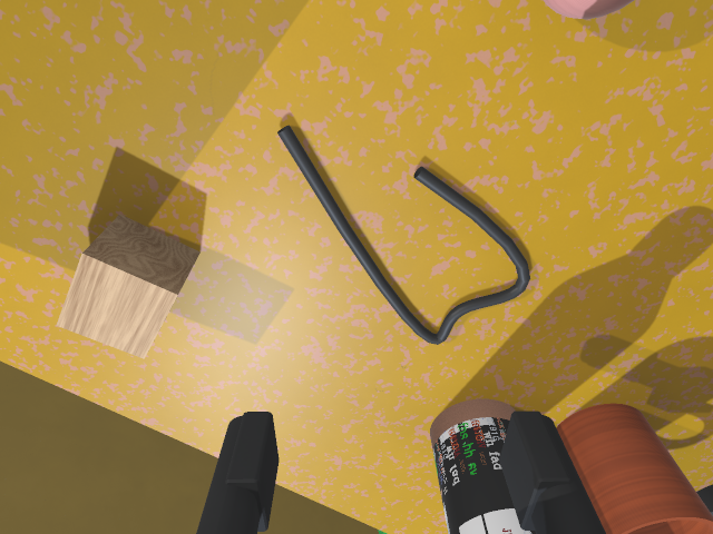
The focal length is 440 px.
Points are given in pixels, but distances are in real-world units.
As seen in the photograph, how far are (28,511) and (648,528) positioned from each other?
56.6cm

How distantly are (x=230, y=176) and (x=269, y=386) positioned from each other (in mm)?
142

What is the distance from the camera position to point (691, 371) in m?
0.285

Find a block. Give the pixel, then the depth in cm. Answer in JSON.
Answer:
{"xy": [126, 286], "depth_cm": 19.4}

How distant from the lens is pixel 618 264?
0.238 meters

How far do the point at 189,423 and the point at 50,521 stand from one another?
313 millimetres

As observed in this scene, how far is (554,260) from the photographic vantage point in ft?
0.774

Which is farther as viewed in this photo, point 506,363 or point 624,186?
point 506,363

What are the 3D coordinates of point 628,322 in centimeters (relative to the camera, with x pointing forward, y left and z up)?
(26.1, -16.1, -3.3)

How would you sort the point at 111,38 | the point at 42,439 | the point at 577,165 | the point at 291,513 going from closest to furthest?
the point at 111,38
the point at 577,165
the point at 42,439
the point at 291,513

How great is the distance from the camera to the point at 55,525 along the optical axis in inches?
18.42

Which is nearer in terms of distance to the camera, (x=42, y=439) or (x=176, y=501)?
(x=42, y=439)

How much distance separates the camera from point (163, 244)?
0.710ft

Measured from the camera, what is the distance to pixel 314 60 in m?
0.180

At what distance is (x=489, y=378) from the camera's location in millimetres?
284

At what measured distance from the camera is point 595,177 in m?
0.211

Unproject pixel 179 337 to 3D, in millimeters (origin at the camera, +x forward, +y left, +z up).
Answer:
(259, 104, -42)

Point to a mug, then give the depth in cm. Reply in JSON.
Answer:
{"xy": [632, 474], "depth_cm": 26.0}
